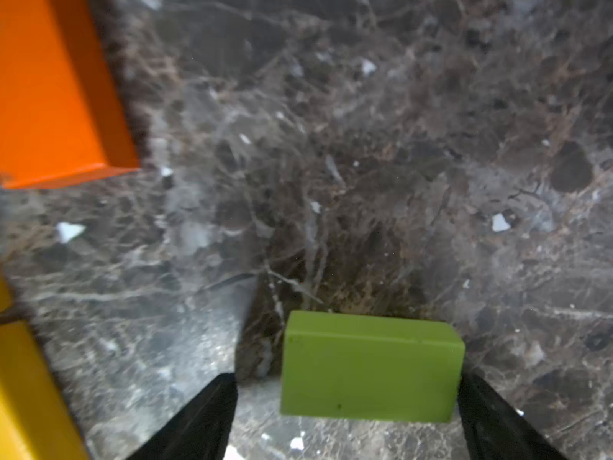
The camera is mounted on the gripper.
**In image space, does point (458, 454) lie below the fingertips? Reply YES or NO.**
YES

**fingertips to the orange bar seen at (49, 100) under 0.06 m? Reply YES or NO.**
NO

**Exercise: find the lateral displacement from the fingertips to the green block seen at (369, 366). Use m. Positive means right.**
+0.007

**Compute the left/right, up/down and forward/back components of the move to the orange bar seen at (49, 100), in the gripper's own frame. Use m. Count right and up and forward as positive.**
[-0.078, +0.087, +0.012]

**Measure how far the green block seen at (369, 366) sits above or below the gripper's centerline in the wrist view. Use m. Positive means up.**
+0.017

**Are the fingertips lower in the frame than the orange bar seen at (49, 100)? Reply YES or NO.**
YES

